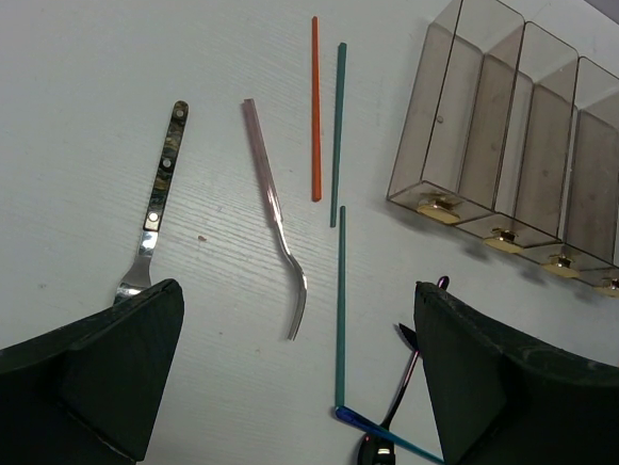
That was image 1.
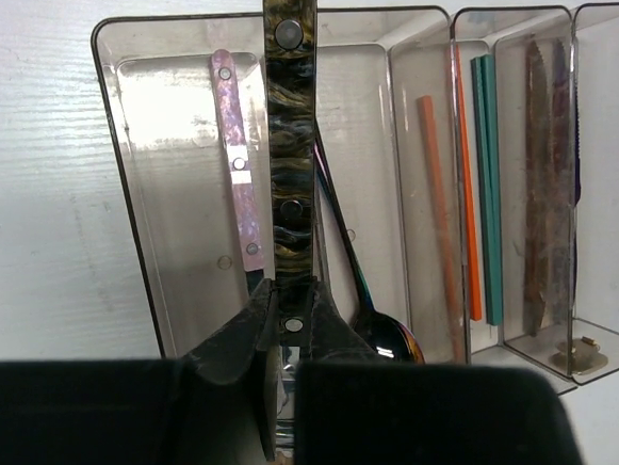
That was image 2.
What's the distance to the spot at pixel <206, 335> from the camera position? 9.6 in
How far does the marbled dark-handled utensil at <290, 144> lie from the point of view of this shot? 4.2 in
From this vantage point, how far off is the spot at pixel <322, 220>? 10.1 in
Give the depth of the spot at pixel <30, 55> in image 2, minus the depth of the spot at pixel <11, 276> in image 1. -4.0 in
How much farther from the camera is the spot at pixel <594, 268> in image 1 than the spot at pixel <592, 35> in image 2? 4.9 in
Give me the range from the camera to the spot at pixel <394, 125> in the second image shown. 10.4 in
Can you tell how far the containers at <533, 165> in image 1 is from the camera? 19.3 in
